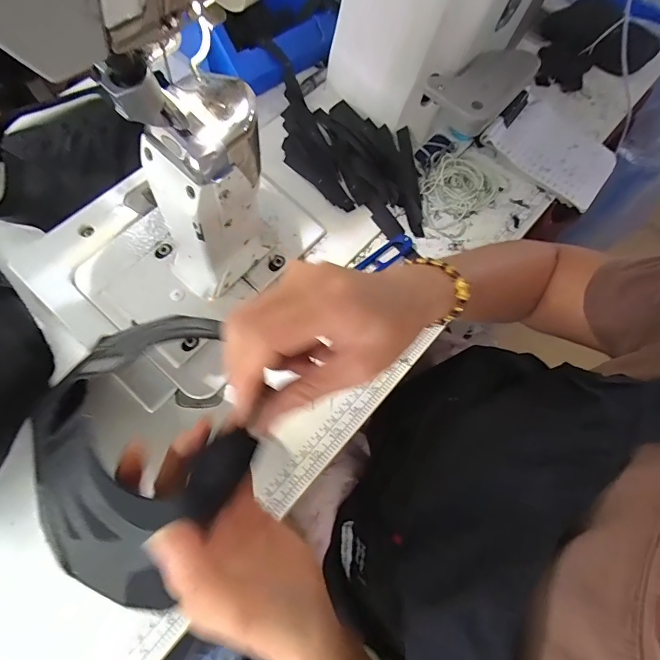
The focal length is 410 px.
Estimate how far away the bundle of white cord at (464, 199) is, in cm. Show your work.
Opposite edges: (458, 153), (458, 238)
Physical span ≈ 9.4 cm
Span in pixels = 238 - 153 = 85 px
Distance from the camera = focal length × physical span / span in pixels = 410 × 9.4 / 85 = 45.3 cm
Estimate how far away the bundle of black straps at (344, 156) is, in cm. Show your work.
Opposite edges: (289, 73), (422, 236)
Physical span ≈ 23.9 cm
Span in pixels = √((422 - 289)² + (236 - 73)²) = 210 px
Distance from the camera = focal length × physical span / span in pixels = 410 × 23.9 / 210 = 46.7 cm
